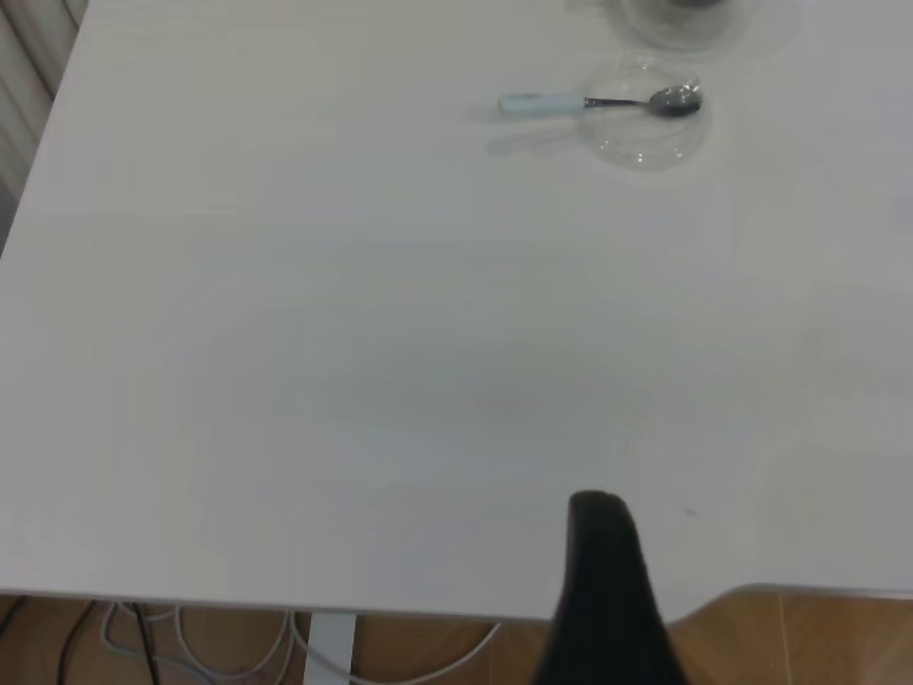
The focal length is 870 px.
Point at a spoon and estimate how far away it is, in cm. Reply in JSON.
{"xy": [679, 100], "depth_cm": 57.9}
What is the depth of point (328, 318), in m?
0.514
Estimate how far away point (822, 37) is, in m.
0.610
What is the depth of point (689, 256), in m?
0.532
